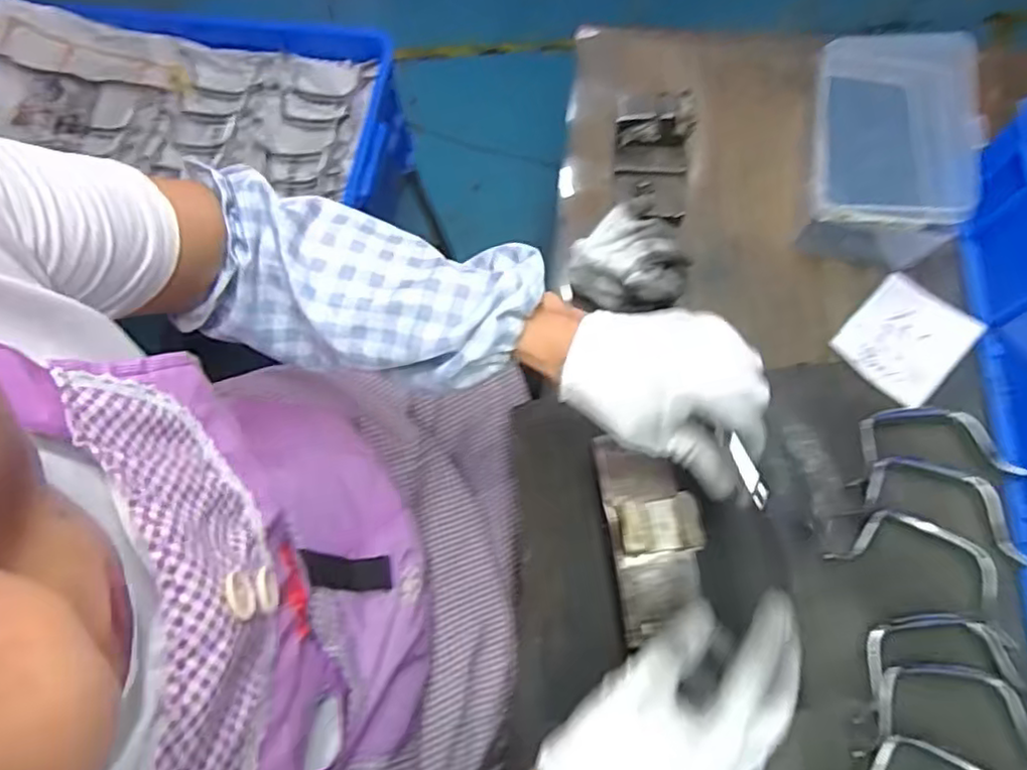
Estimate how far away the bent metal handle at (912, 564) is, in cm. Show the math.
Opposite edges: (849, 543), (995, 615)
Physical size ≈ 11.4 cm
Size in pixels = √((995 - 849)² + (615 - 543)²) = 163 px
Focal length ≈ 670 px
Depth = focal length × physical size / size in pixels = 670 × 11.4 / 163 = 46.9 cm
